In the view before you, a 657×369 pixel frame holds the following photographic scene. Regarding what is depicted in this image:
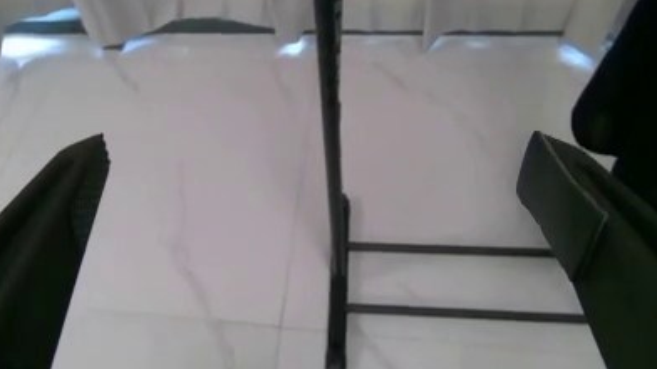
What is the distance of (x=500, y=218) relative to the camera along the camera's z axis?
1.265m

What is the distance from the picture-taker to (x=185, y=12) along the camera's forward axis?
5.374 feet

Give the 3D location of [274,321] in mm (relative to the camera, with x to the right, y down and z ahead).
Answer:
(-114, 282, 1126)

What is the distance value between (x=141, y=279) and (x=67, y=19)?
96.1cm

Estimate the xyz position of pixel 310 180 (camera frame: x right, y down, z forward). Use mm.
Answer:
(-45, -11, 1330)

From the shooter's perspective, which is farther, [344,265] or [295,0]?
[295,0]

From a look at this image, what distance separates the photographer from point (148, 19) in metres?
1.626

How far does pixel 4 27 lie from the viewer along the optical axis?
1634 millimetres

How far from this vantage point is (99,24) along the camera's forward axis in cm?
151.7

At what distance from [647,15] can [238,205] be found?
890mm

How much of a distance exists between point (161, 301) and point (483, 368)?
663 millimetres

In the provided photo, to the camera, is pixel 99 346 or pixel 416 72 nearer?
pixel 99 346

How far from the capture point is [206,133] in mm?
1419

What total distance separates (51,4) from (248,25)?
0.635 m

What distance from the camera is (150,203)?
4.245ft

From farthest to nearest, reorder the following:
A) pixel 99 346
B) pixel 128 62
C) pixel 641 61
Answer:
pixel 128 62
pixel 99 346
pixel 641 61

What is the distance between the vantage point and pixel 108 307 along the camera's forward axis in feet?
3.741

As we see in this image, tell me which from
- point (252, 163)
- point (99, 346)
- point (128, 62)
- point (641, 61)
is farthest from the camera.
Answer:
point (128, 62)

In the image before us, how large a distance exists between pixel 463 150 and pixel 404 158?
14.8cm

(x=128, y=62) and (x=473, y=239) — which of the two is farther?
(x=128, y=62)

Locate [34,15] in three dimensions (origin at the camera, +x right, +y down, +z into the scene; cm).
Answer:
(-95.3, -54.8, 164.5)

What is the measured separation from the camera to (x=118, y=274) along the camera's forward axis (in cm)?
118.5

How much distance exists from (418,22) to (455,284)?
31.59 inches
